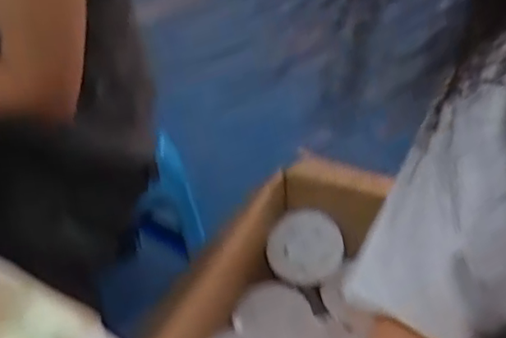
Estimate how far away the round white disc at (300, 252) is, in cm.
103.3
